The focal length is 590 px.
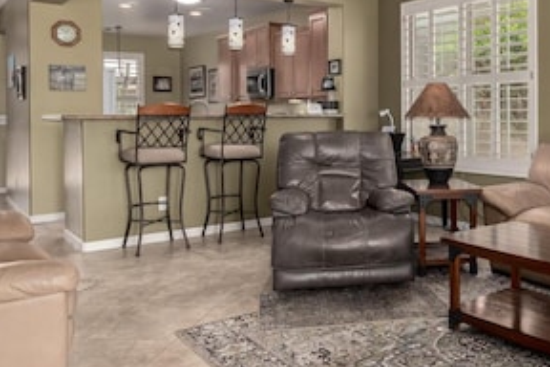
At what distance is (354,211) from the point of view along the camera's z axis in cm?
404

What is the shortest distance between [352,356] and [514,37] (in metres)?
3.22

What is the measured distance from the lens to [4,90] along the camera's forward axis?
8927 millimetres

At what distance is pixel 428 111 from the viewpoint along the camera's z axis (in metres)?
4.09

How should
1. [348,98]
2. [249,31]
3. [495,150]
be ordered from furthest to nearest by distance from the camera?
[249,31] > [348,98] > [495,150]

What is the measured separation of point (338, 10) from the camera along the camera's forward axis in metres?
6.17

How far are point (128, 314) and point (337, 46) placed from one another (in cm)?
368

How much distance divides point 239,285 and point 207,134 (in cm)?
206

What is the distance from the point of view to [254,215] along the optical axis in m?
6.01

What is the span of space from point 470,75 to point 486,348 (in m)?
3.07

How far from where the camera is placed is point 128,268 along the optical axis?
4.72m

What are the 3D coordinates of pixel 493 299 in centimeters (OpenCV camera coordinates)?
(118, 63, 312)

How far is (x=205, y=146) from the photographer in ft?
18.3

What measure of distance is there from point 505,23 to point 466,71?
59cm

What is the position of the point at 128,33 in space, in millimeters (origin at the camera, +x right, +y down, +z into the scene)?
(-2488, -2657, 10900)

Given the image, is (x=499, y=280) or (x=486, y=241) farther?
(x=499, y=280)

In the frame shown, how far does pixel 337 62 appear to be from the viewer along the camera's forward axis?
6290 mm

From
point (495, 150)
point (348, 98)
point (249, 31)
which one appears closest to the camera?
point (495, 150)

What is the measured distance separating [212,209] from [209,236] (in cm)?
24

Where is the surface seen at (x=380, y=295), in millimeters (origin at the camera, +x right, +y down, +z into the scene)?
(664, 684, 3700)

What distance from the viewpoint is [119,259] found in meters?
5.02

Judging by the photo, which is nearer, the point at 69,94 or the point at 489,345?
the point at 489,345

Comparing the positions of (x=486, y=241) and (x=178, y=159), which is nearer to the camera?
(x=486, y=241)
